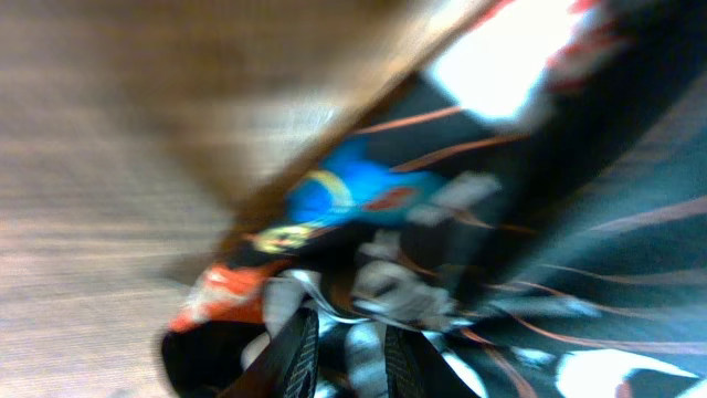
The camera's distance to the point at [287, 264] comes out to 93 mm.
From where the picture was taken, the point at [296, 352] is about 70 mm away.
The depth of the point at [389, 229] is 88 mm.
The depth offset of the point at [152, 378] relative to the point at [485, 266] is 53 mm.
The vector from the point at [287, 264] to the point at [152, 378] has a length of 99 mm.
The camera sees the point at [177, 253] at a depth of 84 mm.
